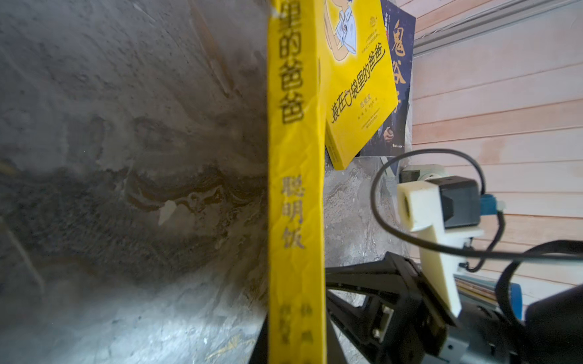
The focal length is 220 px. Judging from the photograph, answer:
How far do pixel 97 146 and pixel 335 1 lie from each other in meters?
0.22

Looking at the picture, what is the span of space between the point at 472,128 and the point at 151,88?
2.317 feet

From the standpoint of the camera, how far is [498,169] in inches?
21.19

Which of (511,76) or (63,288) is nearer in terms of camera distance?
(63,288)

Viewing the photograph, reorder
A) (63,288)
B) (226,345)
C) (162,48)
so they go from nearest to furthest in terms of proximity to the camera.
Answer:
(63,288), (162,48), (226,345)

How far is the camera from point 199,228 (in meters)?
0.13

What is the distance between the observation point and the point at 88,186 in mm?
95

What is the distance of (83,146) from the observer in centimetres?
9.4

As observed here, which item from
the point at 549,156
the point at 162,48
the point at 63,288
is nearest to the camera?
the point at 63,288

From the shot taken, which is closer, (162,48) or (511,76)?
(162,48)

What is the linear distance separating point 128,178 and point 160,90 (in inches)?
1.76

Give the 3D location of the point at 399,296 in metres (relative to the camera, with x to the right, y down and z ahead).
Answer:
(0.079, 0.079, 0.159)

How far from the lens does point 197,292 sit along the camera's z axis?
130mm

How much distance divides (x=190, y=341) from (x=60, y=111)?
0.400 ft

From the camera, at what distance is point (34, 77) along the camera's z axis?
0.09m

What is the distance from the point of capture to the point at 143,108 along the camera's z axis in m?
0.11

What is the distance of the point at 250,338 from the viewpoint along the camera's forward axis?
0.522 ft

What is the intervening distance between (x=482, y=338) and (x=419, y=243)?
7.9cm

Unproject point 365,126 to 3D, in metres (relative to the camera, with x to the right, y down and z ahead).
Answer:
(0.088, -0.061, 0.265)

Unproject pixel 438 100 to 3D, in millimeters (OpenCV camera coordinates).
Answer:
(403, -207, 607)

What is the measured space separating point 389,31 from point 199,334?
0.40 meters

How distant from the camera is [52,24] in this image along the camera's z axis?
8.8 cm

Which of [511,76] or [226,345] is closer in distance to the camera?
[226,345]
